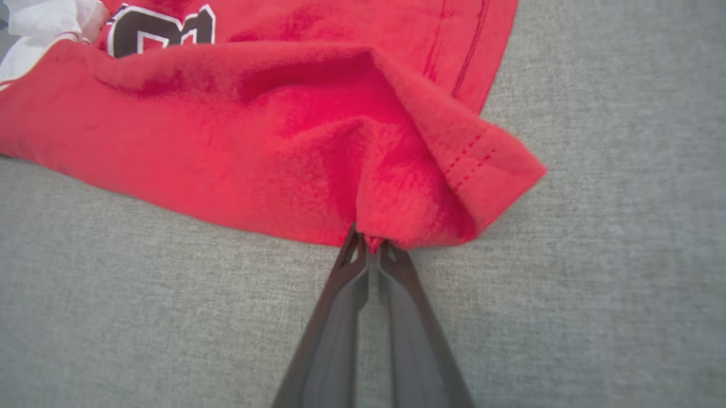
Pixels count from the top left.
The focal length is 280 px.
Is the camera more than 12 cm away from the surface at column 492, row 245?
No
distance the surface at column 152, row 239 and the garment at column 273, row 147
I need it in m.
0.075 m
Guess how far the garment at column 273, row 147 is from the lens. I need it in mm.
106 mm
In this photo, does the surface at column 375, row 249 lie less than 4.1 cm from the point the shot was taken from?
No
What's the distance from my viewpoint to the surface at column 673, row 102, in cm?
9.2 cm
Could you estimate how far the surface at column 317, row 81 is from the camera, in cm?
11.0 cm
